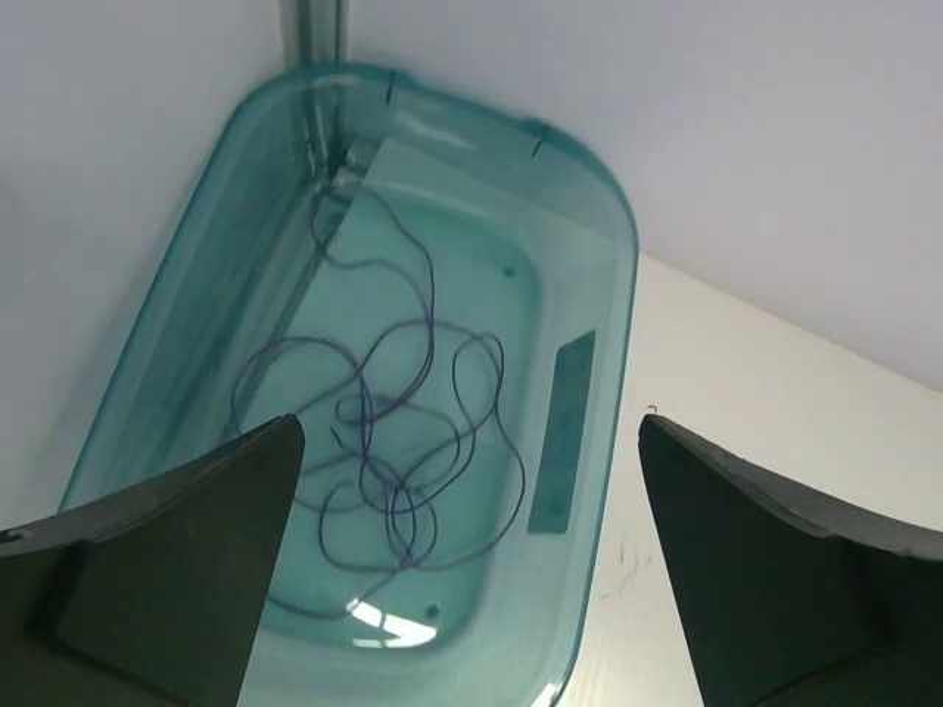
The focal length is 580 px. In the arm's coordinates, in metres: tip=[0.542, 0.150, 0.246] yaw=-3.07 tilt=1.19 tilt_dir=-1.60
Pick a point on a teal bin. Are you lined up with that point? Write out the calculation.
Teal bin: at (401, 261)
Where the gripper would land if lowered vertically: (366, 501)
Offset right in the picture ~ 0.017 m
Offset up in the picture ~ 0.166 m
Picture right, in the arm's axes = (cos(yaw), sin(yaw)) = (cos(-3.07), sin(-3.07)) = (-0.997, -0.072)
Picture up, in the arm's axes = (-sin(yaw), cos(yaw)) = (0.072, -0.997)
Move = offset right * picture right + offset up * picture up = 0.017 * (-0.997, -0.072) + 0.166 * (0.072, -0.997) = (-0.005, -0.167) m
Target = tip + move = (0.542, 0.150) + (-0.005, -0.167) = (0.537, -0.017) m
Distance to move = sqrt((-0.005)**2 + (-0.167)**2) = 0.167 m
Lined up (within 0.02 m)? 0.167 >= 0.02, so no
